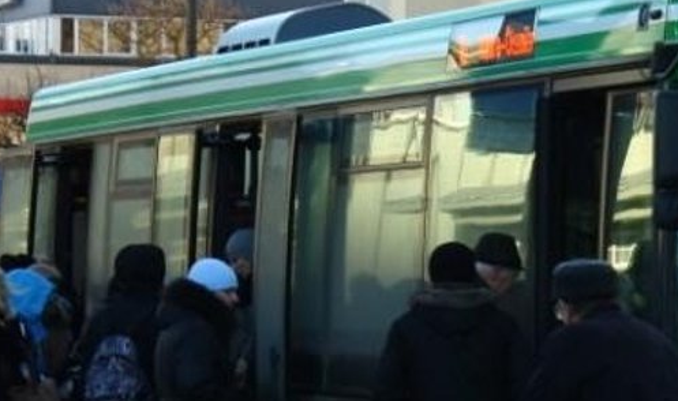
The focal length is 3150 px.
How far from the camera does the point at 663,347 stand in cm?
920

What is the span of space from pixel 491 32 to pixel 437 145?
0.67 m

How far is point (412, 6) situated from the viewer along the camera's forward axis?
63277 mm

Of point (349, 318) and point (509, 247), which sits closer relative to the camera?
point (509, 247)

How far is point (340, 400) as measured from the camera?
14.2 meters

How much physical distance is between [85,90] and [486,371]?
22.5 ft

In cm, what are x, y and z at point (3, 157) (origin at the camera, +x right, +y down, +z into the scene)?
(-217, -28, 2054)

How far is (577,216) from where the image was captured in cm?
1228

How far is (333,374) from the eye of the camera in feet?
46.8

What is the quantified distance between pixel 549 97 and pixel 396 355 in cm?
121

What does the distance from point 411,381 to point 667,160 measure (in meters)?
1.80

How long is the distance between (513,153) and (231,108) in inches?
138

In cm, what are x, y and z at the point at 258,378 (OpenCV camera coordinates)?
(-38, 85, 1506)

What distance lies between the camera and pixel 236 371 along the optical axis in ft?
44.8

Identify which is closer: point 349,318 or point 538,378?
point 538,378

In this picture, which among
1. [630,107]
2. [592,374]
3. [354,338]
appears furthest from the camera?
[354,338]

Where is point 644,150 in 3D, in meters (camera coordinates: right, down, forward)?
(1.13, -0.18, 11.61)

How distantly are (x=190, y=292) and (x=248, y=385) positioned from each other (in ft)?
5.56

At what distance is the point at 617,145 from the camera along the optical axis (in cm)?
1188

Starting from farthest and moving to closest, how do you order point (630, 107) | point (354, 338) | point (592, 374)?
point (354, 338), point (630, 107), point (592, 374)

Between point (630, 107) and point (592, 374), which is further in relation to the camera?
point (630, 107)

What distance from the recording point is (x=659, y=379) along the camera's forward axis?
29.9 ft

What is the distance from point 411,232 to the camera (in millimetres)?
13665
